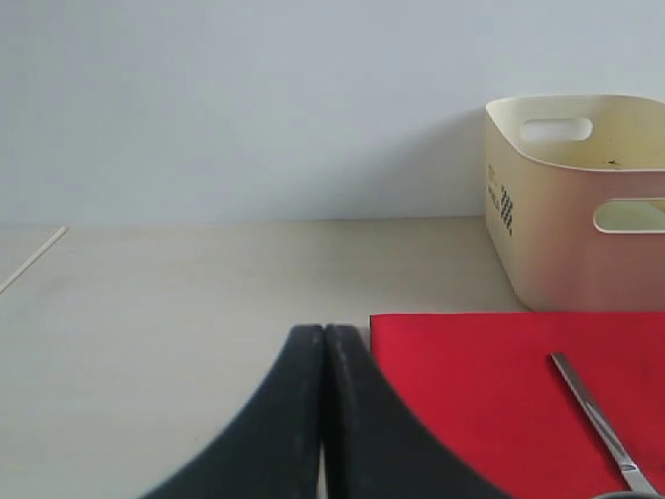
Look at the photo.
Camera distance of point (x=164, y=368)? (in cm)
approximately 46.9 centimeters

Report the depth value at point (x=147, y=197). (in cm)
approximately 70.0 centimeters

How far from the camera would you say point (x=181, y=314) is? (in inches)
approximately 21.1 inches

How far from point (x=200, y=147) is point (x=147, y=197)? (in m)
approximately 0.097 meters

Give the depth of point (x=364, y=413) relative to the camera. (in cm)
approximately 8.4 centimeters

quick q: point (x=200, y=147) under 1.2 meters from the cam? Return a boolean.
true

